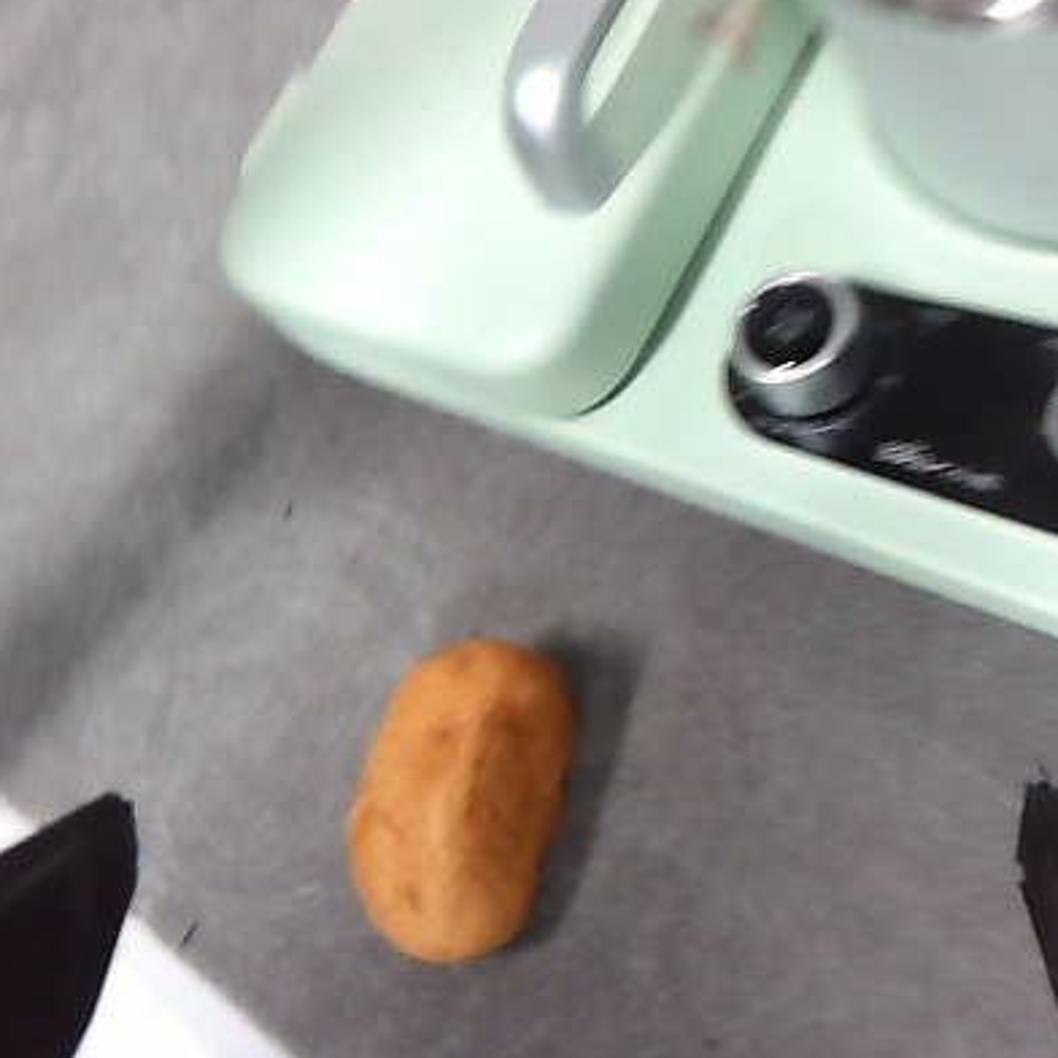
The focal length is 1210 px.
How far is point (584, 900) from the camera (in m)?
0.358
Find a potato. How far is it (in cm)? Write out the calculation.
Position in the image: (457, 805)
Endpoints: (408, 953), (510, 646)
Size in the image = sqrt((510 - 408)^2 + (953 - 646)^2) = 324 px
Actual size ≈ 9.0 cm
Depth = focal length * actual size / size in the image = 1210 * 9.0 / 324 = 33.6 cm
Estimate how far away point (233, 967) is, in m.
0.406
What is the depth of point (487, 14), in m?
0.389
